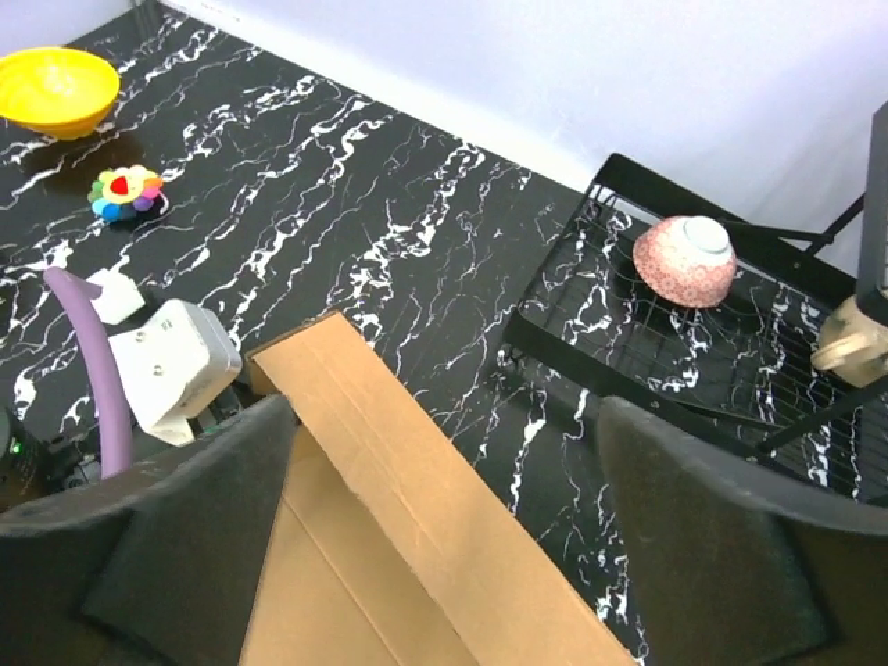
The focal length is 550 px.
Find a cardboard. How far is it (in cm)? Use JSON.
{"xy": [380, 512], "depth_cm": 26.1}
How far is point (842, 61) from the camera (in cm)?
50.2
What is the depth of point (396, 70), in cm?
71.2
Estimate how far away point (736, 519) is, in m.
0.078
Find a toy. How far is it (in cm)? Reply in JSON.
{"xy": [125, 193], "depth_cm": 54.7}
